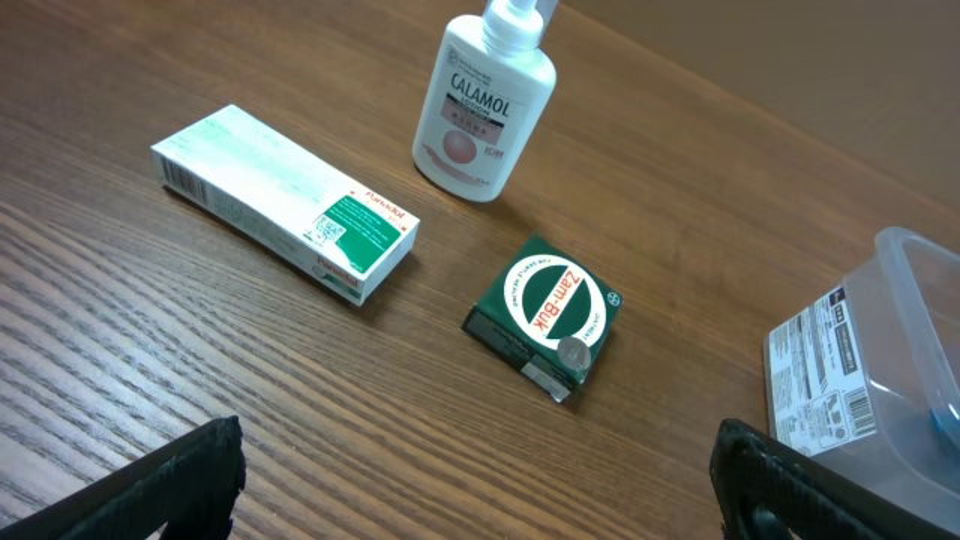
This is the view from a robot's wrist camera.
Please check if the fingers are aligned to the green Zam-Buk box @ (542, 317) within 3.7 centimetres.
No

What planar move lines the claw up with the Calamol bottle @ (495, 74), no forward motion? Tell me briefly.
Roughly 0.7 centimetres to the right and 5.4 centimetres up.

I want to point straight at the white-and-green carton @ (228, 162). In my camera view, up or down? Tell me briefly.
Camera frame says up.

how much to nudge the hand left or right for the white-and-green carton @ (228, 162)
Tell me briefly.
About 12.1 centimetres to the left, I think.

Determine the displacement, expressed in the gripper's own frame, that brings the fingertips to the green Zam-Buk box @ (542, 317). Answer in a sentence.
Go 3.0 centimetres to the right, 5.4 centimetres down and 13.5 centimetres forward.

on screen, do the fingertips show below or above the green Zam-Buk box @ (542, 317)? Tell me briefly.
The fingertips appear below the green Zam-Buk box @ (542, 317) in the picture.

